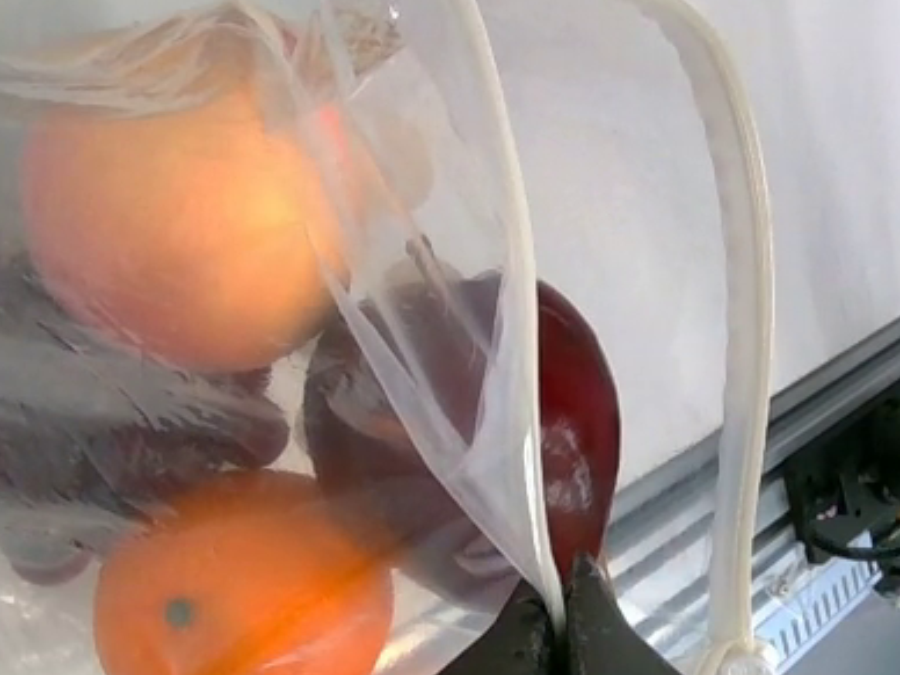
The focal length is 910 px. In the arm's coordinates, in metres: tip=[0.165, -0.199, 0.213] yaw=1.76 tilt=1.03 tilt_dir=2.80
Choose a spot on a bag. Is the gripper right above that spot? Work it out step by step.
Bag: pixel (253, 339)
Going straight down, the gripper lands at: (308, 519)
Error right in the picture ≈ -0.012 m
Error up in the picture ≈ 0.043 m
Picture right, in the arm's axes = (cos(yaw), sin(yaw)) = (cos(1.76), sin(1.76)) = (-0.188, 0.982)
Picture up, in the arm's axes = (-sin(yaw), cos(yaw)) = (-0.982, -0.188)
Move = error right × picture right + error up × picture up = -0.012 × (-0.188, 0.982) + 0.043 × (-0.982, -0.188) = (-0.040, -0.020) m
New position = tip + move = (0.165, -0.199) + (-0.040, -0.020) = (0.125, -0.219) m
Length of the move = √((-0.040)² + (-0.020)²) = 0.045 m
Lined up (within 0.02 m)? 0.045 ≥ 0.02, so no
